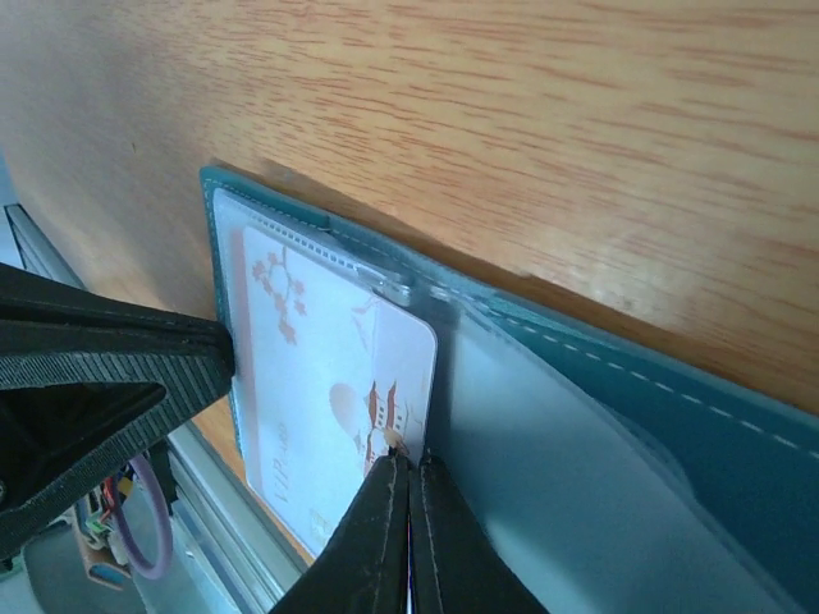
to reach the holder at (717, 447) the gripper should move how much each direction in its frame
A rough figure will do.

3 centimetres right, 3 centimetres up and 3 centimetres back

